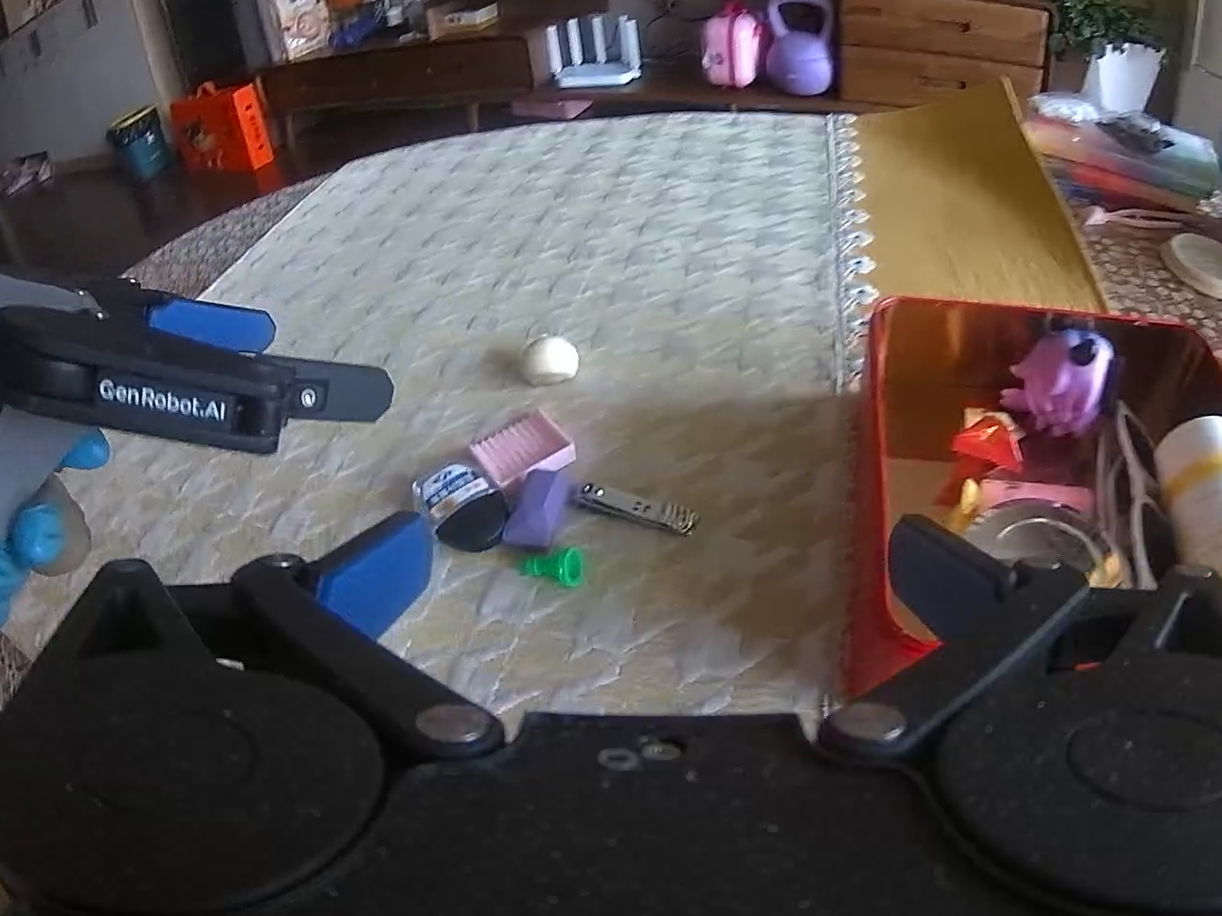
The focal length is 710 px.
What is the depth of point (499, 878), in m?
0.039
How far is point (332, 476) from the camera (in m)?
0.343
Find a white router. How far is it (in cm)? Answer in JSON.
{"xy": [596, 52], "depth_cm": 193.3}
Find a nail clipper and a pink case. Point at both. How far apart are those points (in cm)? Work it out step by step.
Nail clipper: at (638, 507), depth ~ 30.9 cm
Pink case: at (733, 43), depth ~ 165.0 cm
Difference in the image plane ~ 86.7 cm
Depth difference = 165.0 - 30.9 = 134.1 cm
Distance = sqrt(difference in the image plane**2 + depth difference**2) = sqrt(86.7**2 + 134.1**2) = 159.7 cm
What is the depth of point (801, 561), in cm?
28.5
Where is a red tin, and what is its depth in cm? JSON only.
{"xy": [878, 467], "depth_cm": 24.2}
